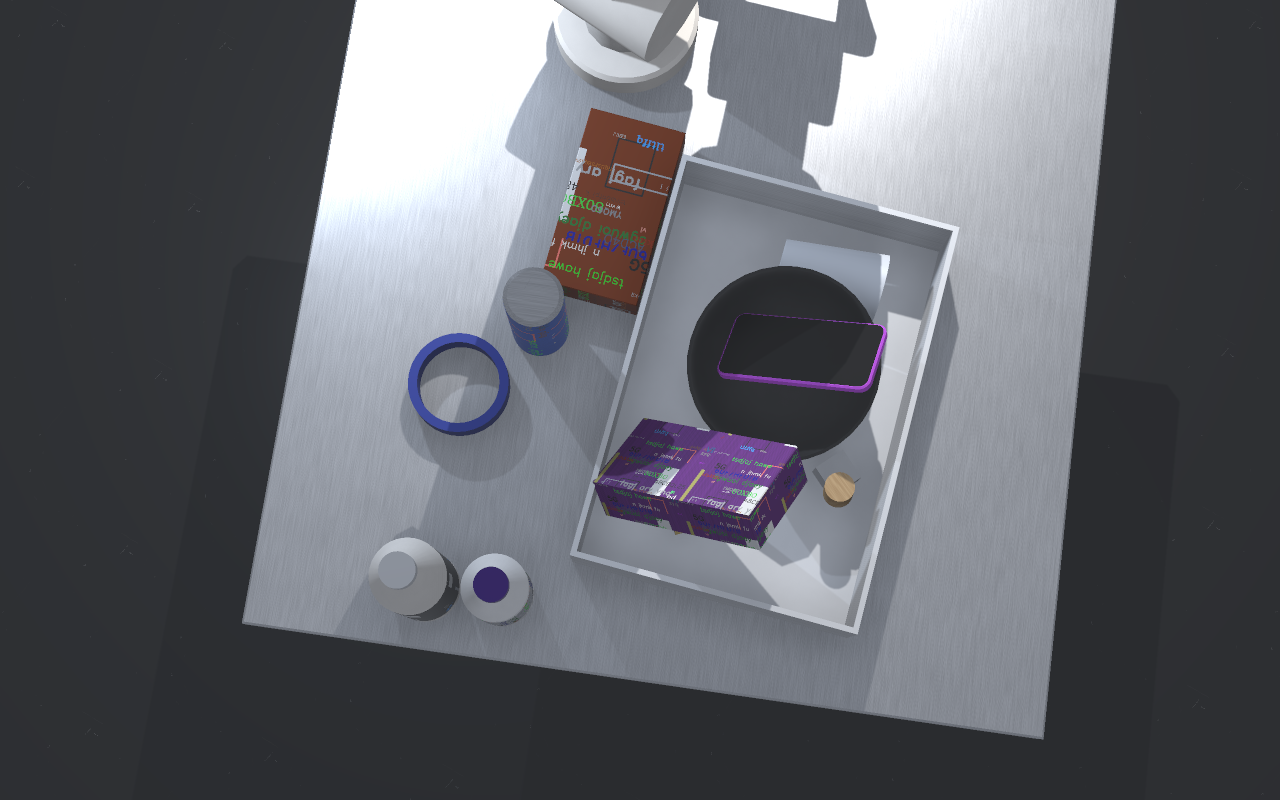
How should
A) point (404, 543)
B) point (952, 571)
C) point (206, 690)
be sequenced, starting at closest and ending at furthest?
1. point (404, 543)
2. point (952, 571)
3. point (206, 690)

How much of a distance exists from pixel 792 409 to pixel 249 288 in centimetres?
111.2

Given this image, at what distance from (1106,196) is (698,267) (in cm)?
106.7

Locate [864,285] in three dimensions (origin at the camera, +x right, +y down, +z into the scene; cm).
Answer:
(20.4, -10.4, 154.5)

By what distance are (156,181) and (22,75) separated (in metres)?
0.26

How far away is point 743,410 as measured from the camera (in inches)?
62.06

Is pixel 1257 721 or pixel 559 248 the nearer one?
pixel 559 248

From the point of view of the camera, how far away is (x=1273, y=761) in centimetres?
232.5

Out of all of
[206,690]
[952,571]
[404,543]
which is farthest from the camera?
[206,690]

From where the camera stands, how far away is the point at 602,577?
1.56m

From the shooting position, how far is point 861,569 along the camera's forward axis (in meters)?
1.54

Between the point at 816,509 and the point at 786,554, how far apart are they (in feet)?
0.17

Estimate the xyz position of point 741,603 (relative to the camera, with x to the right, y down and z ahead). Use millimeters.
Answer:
(89, 179, 1496)

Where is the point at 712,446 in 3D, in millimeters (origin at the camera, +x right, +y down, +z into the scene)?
(63, 41, 1492)

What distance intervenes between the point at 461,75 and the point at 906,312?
1.589 ft

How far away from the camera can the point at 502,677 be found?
7.672 feet

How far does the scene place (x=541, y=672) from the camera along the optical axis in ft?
7.68

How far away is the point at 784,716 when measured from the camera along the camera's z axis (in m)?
2.33

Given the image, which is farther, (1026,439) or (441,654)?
(441,654)

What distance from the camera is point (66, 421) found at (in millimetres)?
2397

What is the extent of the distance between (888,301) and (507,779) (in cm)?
102.1

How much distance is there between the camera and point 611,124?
159.9 centimetres
